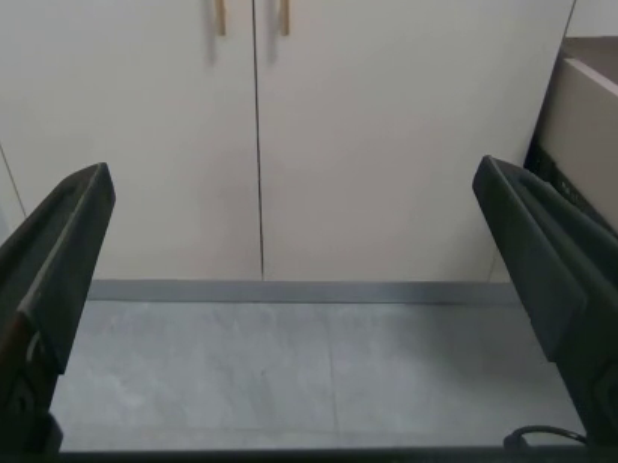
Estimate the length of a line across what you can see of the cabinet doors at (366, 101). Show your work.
Physical span ≈ 40.1 cm
Edges: (259, 101), (539, 101)
Apparent span = 539 - 259 = 280 px
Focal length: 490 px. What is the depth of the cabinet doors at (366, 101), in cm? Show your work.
Depth = focal length · physical span / apparent span = 490 · 40.1 / 280 = 70.2 cm
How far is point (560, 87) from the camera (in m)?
0.685
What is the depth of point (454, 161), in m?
0.761
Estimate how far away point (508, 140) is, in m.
0.736
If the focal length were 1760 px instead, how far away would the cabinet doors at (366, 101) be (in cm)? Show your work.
Depth = focal length · physical span / apparent span = 1760 · 40.1 / 280 = 252.1 cm
